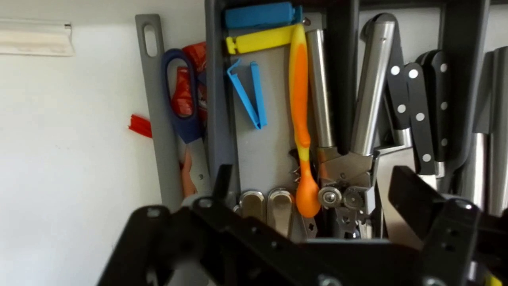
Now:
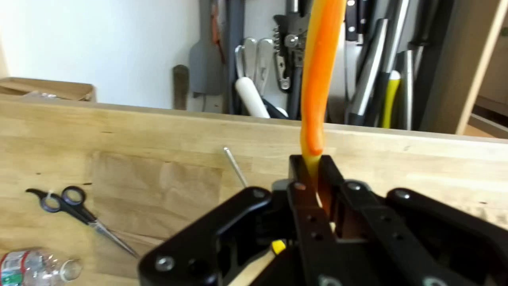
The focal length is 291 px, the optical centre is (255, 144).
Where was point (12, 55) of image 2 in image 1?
out of view
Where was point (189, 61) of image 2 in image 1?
hidden
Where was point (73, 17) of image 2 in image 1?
out of view
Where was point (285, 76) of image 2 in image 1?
hidden
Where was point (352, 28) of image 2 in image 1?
[428, 157]
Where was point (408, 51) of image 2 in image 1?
out of view
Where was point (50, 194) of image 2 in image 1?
out of view
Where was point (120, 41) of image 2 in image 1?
[26, 220]
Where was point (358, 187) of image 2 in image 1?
on the gripper
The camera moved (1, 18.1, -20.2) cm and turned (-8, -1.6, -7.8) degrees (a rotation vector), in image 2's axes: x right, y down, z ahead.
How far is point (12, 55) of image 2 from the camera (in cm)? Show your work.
Same point in image 1: out of view, so can't triangulate
Depth by eye ~ 50.6 cm
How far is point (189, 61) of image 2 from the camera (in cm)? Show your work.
Same point in image 1: hidden, so can't triangulate
Depth by eye ~ 49.6 cm
